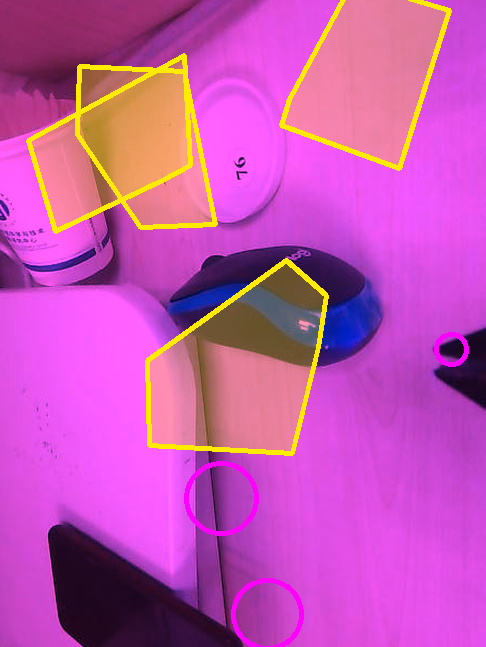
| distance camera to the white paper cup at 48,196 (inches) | 10.6 |
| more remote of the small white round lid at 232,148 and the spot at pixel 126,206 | spot at pixel 126,206 |
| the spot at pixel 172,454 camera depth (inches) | 9.5 |
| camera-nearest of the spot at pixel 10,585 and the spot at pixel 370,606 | spot at pixel 370,606 |
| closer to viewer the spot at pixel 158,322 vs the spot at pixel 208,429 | spot at pixel 158,322 |
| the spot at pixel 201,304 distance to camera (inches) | 8.2 |
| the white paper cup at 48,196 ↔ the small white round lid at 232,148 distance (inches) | 4.1 |
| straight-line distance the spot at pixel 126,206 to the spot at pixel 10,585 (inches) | 12.5 |
